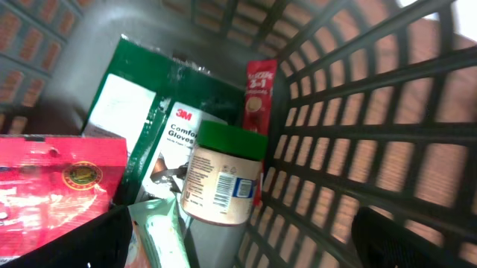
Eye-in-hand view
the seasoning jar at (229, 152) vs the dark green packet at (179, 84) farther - the dark green packet
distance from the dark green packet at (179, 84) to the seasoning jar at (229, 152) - 9.9cm
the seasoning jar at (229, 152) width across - 6.1cm
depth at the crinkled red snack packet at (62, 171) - 19.8cm
